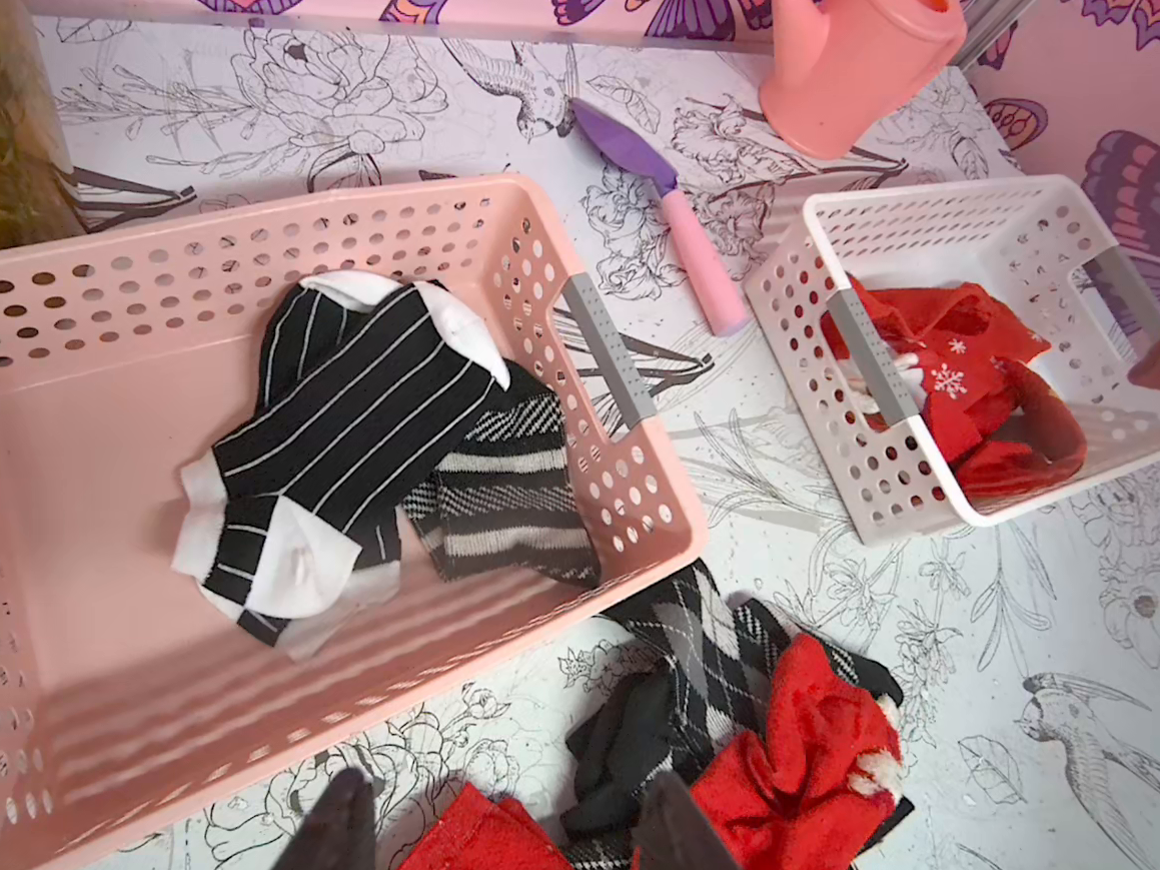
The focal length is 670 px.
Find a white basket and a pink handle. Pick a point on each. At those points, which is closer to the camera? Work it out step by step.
White basket: at (1014, 235), depth: about 56.7 cm
Pink handle: at (714, 285), depth: about 46.0 cm
Depths: 46.0 < 56.7
Answer: pink handle
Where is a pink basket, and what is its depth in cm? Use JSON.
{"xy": [59, 365], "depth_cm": 32.6}
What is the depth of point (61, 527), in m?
0.31
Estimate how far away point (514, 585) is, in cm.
35.9
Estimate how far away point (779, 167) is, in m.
0.57
